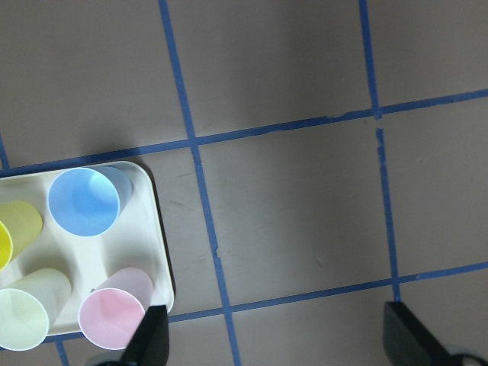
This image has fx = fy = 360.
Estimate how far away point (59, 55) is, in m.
0.431
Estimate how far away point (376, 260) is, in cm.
49.7
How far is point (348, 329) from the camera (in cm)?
51.6
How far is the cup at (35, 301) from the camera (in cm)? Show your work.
Actual span ~ 9.1 cm
Opposite edges: (35, 271), (35, 346)
Span in pixels = 346 - 271 = 75 px
Depth = focal length * actual span / span in pixels = 360 * 9.1 / 75 = 43.7 cm
